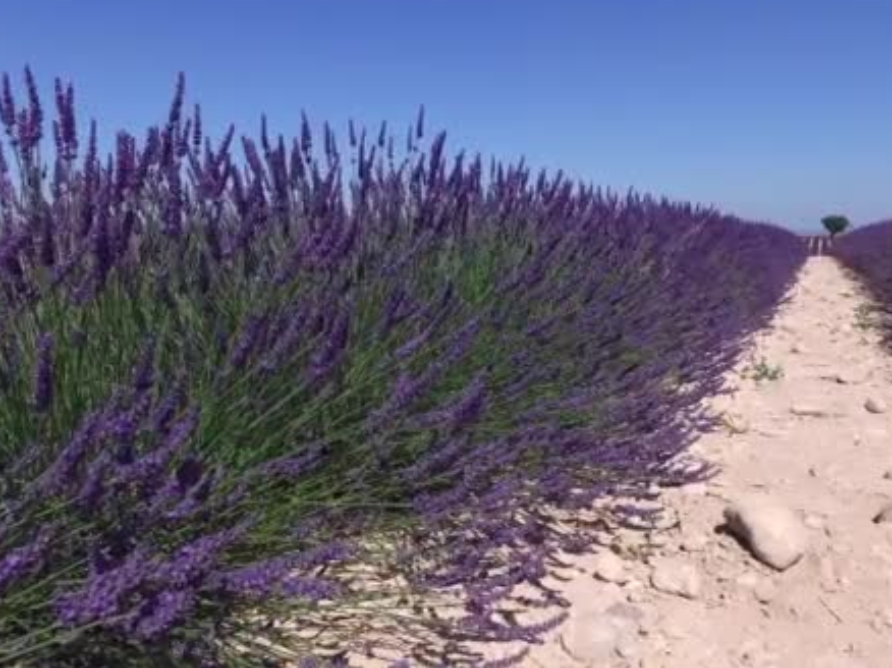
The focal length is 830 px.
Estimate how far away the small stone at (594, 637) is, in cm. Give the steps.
Edge pixels: (560, 637), (628, 637)
Real size ≈ 15.5 cm
Size in the image = 628 - 560 = 68 px
Distance = focal length * real size / size in the image = 830 * 15.5 / 68 = 189.2 cm
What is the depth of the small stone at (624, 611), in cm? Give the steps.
Edge pixels: (607, 608), (643, 617)
Real size ≈ 9.1 cm
Size in the image = sqrt((643 - 607)^2 + (617 - 608)^2) = 37 px
Distance = focal length * real size / size in the image = 830 * 9.1 / 37 = 204.1 cm
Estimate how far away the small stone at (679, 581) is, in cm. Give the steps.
Edge pixels: (650, 571), (702, 584)
Real size ≈ 14.3 cm
Size in the image = sqrt((702 - 650)^2 + (584 - 571)^2) = 54 px
Distance = focal length * real size / size in the image = 830 * 14.3 / 54 = 219.8 cm
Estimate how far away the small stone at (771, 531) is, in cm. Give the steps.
Edge pixels: (737, 500), (797, 562)
Real size ≈ 24.8 cm
Size in the image = sqrt((797 - 737)^2 + (562 - 500)^2) = 86 px
Distance = focal length * real size / size in the image = 830 * 24.8 / 86 = 239.3 cm
